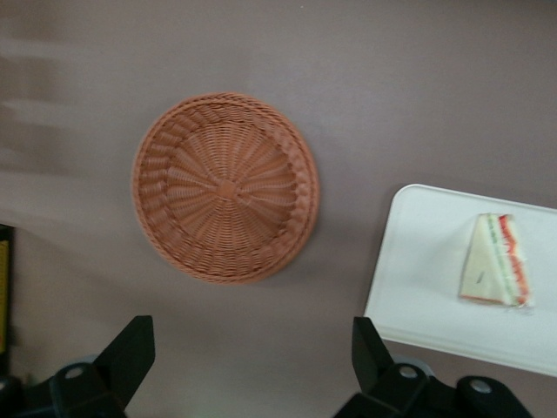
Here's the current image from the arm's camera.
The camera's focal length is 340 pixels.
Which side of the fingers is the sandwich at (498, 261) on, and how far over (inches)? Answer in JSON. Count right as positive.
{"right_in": 12.7}
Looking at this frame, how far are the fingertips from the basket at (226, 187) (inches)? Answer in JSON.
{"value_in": 15.9}
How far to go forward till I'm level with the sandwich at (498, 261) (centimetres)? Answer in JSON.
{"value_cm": 30.4}
